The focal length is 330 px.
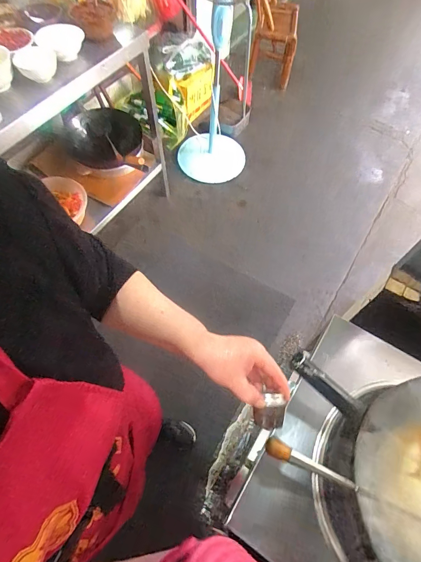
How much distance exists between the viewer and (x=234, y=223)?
5.943 ft

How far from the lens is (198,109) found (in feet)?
6.771

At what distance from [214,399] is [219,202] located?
101.8cm

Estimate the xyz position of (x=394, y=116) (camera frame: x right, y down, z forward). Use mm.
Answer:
(1183, -1058, 2128)

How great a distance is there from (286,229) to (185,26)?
4.465ft

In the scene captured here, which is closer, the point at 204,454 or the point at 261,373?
the point at 261,373

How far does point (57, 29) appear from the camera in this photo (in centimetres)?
103.0

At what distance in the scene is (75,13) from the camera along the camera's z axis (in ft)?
3.631

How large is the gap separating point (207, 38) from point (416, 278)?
1.868 metres

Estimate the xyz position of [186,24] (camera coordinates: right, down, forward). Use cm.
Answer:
(-14.4, -151.3, 194.9)

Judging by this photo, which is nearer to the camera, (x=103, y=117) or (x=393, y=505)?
(x=393, y=505)

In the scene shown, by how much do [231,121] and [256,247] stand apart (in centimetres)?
104.0

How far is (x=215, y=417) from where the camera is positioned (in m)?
1.314

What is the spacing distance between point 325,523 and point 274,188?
1.752 metres

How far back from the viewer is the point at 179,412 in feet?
4.331

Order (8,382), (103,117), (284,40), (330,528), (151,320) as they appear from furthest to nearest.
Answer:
(284,40)
(103,117)
(330,528)
(151,320)
(8,382)

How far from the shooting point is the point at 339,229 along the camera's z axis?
66.12 inches

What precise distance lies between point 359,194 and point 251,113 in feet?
2.786

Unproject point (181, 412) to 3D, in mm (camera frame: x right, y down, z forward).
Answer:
(-115, 526, 1321)

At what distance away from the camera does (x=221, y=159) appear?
1.959 meters

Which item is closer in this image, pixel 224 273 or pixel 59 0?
pixel 59 0

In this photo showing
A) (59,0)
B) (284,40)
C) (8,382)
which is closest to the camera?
(8,382)

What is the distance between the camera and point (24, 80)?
964 millimetres
